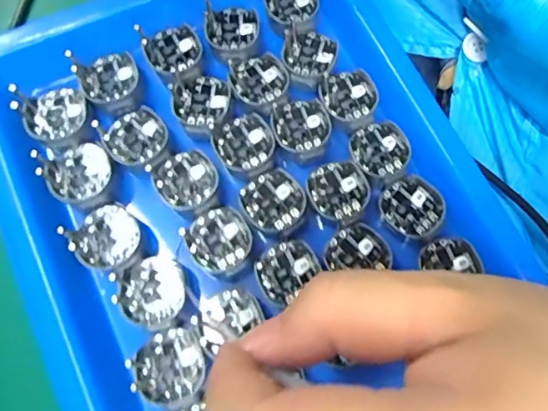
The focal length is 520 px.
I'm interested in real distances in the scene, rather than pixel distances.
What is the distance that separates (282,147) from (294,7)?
2.95 inches

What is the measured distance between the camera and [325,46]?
24.7 centimetres

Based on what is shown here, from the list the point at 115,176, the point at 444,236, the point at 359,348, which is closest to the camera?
the point at 359,348

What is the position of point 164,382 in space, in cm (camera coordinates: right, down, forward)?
(-4.0, 6.7, 21.2)

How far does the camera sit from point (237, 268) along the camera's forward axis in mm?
221

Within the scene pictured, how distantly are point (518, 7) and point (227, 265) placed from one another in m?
0.175

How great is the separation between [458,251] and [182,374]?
0.392 feet

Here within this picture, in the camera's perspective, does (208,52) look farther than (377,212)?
Yes

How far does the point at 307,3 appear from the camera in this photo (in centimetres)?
25.5

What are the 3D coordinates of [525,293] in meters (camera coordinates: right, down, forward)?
(0.065, 0.023, 0.128)

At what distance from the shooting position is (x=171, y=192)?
9.26 inches

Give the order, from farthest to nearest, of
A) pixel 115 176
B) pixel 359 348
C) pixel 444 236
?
pixel 115 176, pixel 444 236, pixel 359 348

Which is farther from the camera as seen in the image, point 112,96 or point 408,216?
point 112,96

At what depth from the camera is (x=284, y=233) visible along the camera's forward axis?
22.4 centimetres

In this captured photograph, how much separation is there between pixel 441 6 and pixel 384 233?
0.197 metres

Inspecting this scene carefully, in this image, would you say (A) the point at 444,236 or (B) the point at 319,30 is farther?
(B) the point at 319,30

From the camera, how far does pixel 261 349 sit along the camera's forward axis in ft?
0.466

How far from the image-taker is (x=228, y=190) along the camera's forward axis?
0.759 ft

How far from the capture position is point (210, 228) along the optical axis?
228mm

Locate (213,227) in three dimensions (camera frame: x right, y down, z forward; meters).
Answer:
(-0.024, 0.009, 0.228)

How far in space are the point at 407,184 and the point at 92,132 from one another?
0.458 ft

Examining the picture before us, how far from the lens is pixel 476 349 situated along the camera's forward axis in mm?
116

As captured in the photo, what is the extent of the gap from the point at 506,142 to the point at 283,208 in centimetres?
16.0
